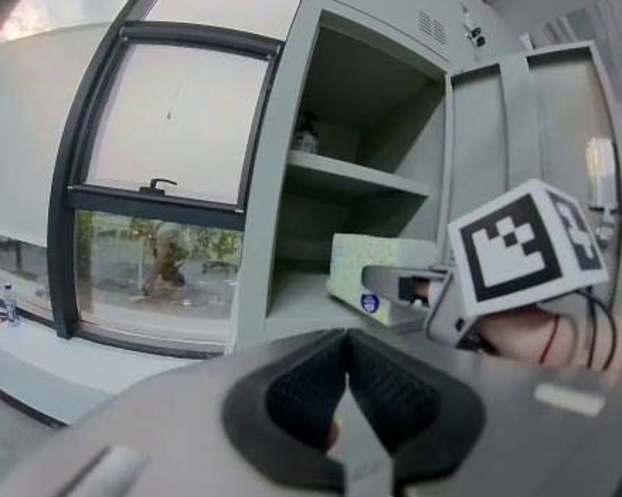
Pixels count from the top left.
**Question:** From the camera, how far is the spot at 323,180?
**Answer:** approx. 14.0 in

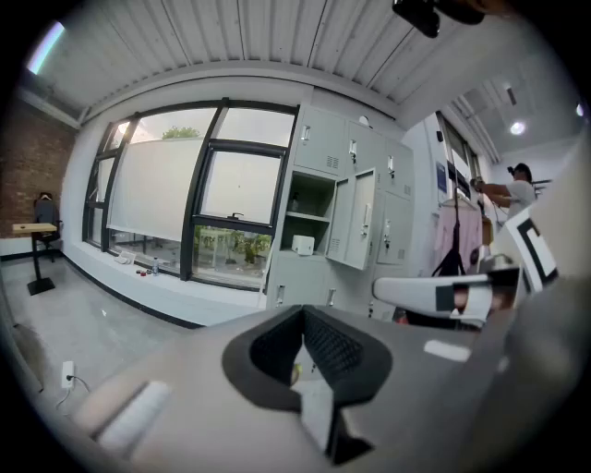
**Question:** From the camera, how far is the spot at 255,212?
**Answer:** approx. 52.7 in

